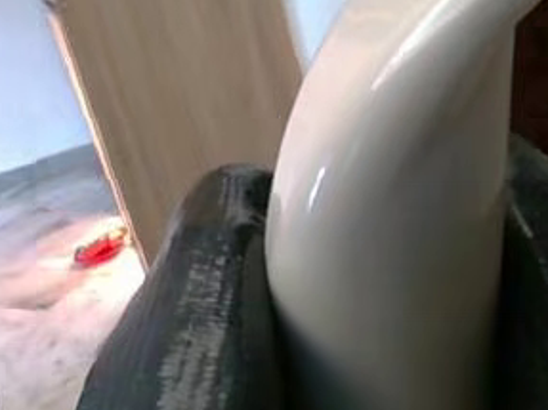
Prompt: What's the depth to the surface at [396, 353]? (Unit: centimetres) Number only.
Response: 6.4

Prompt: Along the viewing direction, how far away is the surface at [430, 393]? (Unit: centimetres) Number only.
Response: 6.6

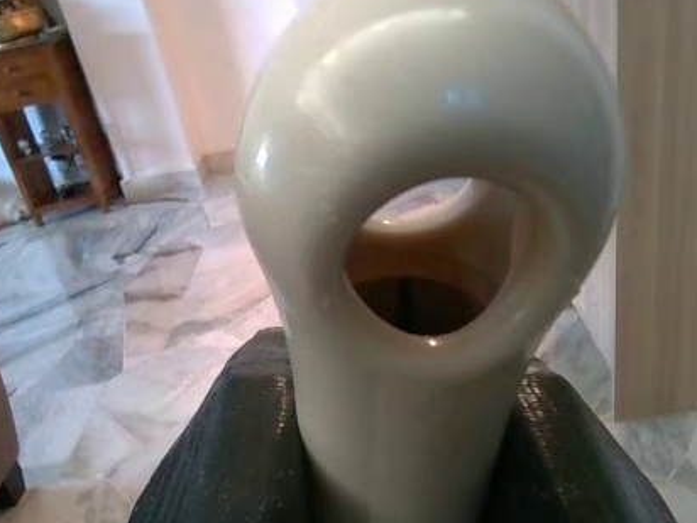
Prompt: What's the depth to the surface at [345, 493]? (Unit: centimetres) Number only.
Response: 6.5

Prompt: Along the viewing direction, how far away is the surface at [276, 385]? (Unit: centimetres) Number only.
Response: 7.0

